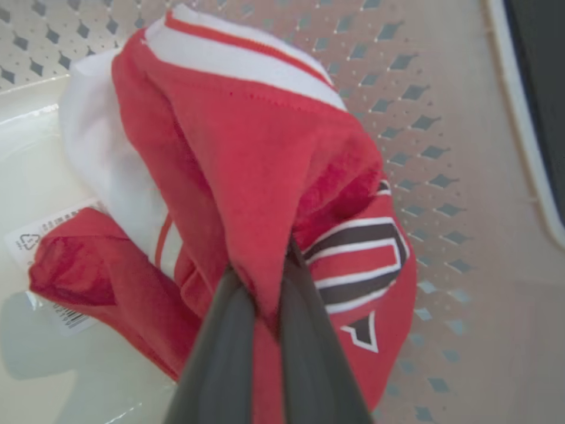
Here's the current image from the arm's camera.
Tell me how far into the scene the printed label at (32,239) sits, measured from the camera. Roughly is fine.

147 mm

Tell me how far into the scene the surface at (432,41) sits, measured from the camera. Roughly is fine.

89 mm

Tell me how far into the scene the surface at (332,43) sits, measured from the camera. Roughly is fine.

112 mm

Tell me how far into the scene the surface at (448,88) sits, measured from the camera. Roughly is fine.

94 mm

